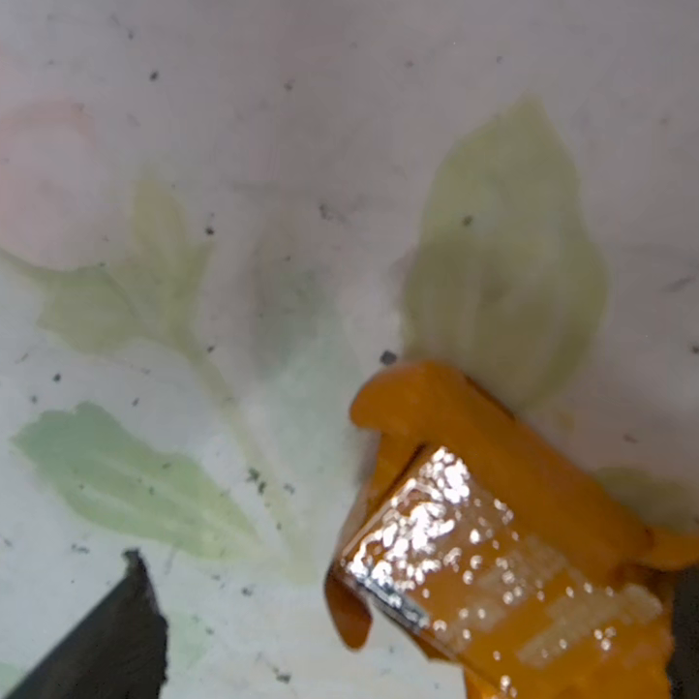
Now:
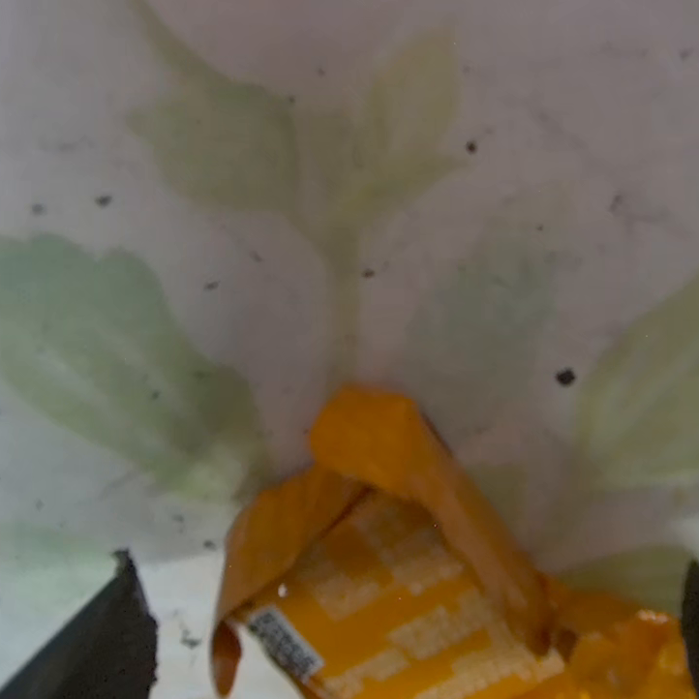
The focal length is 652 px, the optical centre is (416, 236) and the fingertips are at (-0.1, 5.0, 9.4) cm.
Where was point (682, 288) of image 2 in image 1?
[420, 244]
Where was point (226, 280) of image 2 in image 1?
[140, 394]
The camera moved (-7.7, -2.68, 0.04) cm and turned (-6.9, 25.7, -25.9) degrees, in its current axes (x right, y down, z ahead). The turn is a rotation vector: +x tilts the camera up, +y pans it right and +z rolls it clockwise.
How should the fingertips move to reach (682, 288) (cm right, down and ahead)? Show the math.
In image 1: (420, 244)
Lens distortion: small
Without the rotation = (420, 244) rotated by (6.9, -25.7, 25.9) degrees = (132, 93)
Shift in x = 132 - 682 = -550 px
Pixels from centre = 132 - 416 = -284 px
Depth = (focal length * move right - pixels from centre * move ahead) / shift = (652 * (-7.7) - (-284) * 0.04) / (-550) = (-5020.4 - (-11.36)) / (-550) = -5009.04 / (-550) = 9.1 cm
Right of the camera = (x - centre x) * depth / focal length = (682 - 416) * 9.1 / 652 = 3.7 cm
Down from the camera = (y - centre y) * depth / focal length = (288 - 236) * 9.1 / 652 = 0.7 cm
From the fingertips = (right, down, depth) - fingertips = (3.7, 0.7, 9.1) - (-0.1, 5.0, 9.4) = (3.8, -4.3, -0.3) cm
Is that point where the fingertips would close? no
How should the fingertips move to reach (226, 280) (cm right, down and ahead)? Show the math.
In image 1: (140, 394)
Lens distortion: small
Without the rotation = (140, 394) rotated by (6.9, -25.7, 25.9) degrees = (-354, 89)
Shift in x = -354 - 226 = -580 px
Pixels from centre = -354 - 416 = -770 px
Depth = (focal length * move right - pixels from centre * move ahead) / shift = (652 * (-7.7) - (-770) * 0.04) / (-580) = (-5020.4 - (-30.8)) / (-580) = -4989.6 / (-580) = 8.6 cm
Right of the camera = (x - centre x) * depth / focal length = (226 - 416) * 8.6 / 652 = -2.5 cm
Down from the camera = (y - centre y) * depth / focal length = (280 - 236) * 8.6 / 652 = 0.6 cm
From the fingertips = (right, down, depth) - fingertips = (-2.5, 0.6, 8.6) - (-0.1, 5.0, 9.4) = (-2.4, -4.4, -0.8) cm
Is that point where the fingertips would close? no
